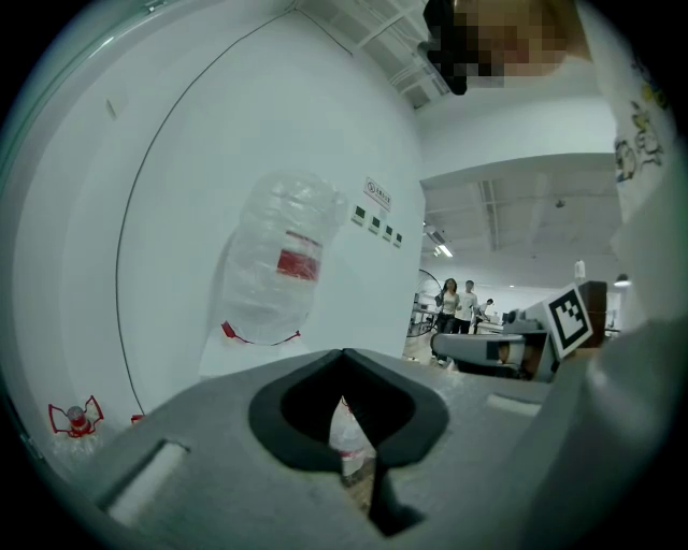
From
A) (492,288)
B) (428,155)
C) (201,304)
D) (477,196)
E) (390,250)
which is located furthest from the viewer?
(492,288)

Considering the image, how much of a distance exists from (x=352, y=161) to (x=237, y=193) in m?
0.627

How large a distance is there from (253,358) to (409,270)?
1.181m

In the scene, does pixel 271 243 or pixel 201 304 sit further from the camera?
pixel 201 304

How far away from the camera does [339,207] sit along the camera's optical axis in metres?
0.417

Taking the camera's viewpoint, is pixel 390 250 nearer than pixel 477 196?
Yes

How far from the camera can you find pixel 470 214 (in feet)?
10.674

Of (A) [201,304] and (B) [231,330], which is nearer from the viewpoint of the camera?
(B) [231,330]

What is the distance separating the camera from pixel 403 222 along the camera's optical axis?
1158mm

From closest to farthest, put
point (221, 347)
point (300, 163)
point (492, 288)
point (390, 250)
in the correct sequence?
point (221, 347), point (300, 163), point (390, 250), point (492, 288)

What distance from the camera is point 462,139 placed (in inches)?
42.08

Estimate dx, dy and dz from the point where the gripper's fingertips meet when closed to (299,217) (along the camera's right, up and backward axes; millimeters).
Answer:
(-114, 181, -252)

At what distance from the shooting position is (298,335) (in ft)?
1.601

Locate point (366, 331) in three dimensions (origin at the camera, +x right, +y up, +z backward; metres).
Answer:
(0.128, -0.358, -0.937)

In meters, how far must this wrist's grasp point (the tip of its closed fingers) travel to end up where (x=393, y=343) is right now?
1.218

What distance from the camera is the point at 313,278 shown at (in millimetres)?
414

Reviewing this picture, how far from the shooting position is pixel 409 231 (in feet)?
3.990

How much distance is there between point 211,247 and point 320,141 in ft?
2.204

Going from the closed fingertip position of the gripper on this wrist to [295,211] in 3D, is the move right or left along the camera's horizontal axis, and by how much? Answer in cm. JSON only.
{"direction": "left", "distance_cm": 12.3}

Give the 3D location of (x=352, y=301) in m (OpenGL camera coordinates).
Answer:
(0.039, -0.155, -0.846)

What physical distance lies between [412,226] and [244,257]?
1.261 m

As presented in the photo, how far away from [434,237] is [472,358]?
17.384ft

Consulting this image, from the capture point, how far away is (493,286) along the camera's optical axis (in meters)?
4.771

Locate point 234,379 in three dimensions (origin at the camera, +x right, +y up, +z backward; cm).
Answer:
(-4.7, -4.6, -5.4)

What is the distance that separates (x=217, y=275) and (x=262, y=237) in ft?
0.866

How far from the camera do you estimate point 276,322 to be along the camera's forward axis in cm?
36.8

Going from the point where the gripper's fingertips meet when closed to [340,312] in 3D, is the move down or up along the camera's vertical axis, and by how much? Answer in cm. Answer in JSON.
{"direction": "down", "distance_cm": 14.7}
